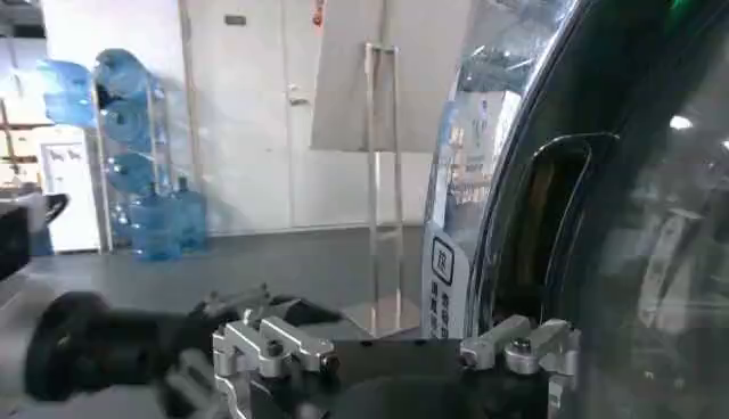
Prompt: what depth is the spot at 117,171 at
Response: 267 centimetres

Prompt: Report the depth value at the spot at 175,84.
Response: 277 centimetres

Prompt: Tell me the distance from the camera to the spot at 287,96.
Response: 303 centimetres

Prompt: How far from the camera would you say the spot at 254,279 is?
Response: 208 centimetres

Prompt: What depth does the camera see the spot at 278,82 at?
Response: 301 centimetres

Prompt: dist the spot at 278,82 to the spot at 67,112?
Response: 144 centimetres

